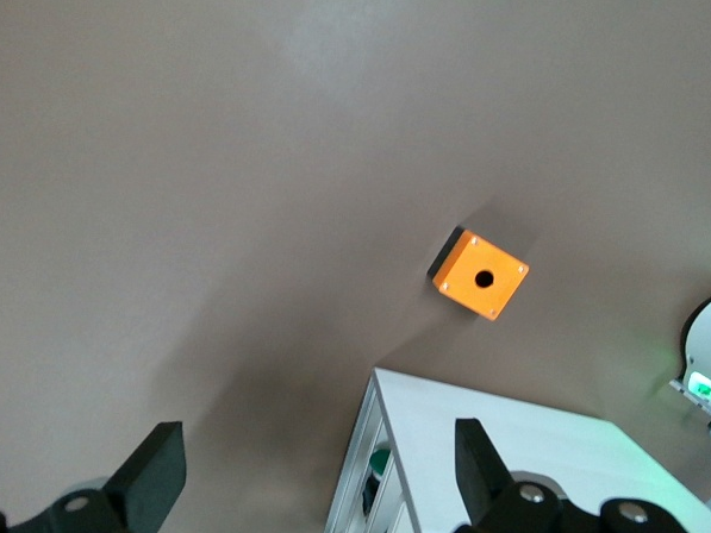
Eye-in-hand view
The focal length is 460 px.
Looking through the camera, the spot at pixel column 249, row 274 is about 56 centimetres away.
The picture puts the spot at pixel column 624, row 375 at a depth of 63 centimetres.
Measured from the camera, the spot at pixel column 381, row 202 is 54 centimetres away.
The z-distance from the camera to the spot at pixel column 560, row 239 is 57 centimetres.
